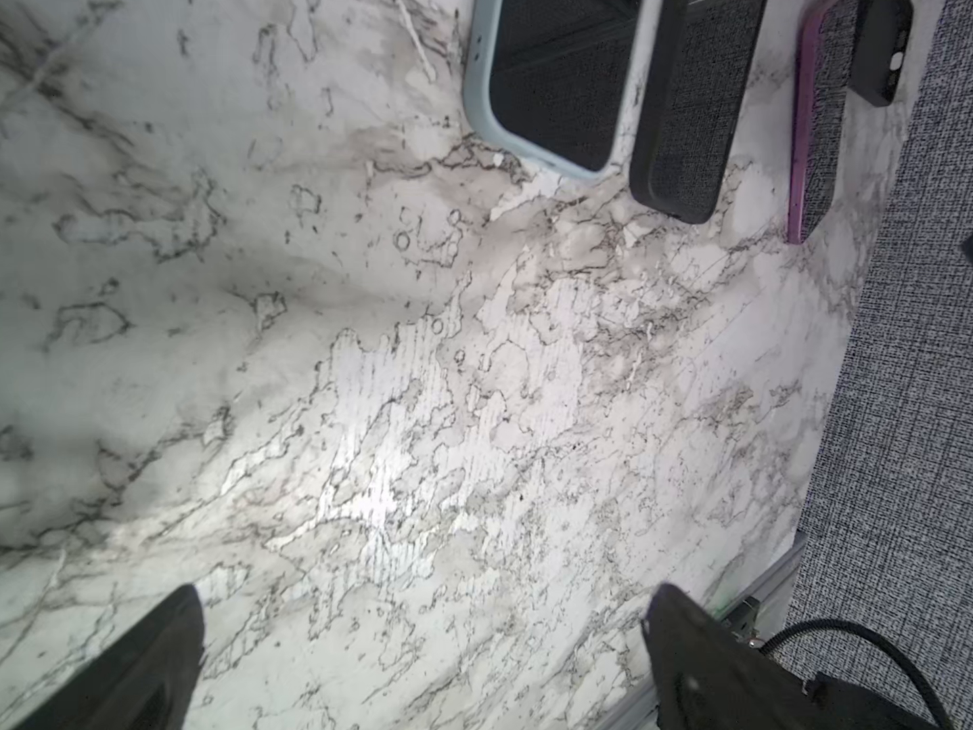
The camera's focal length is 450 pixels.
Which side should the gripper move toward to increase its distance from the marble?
right

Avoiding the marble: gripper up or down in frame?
down

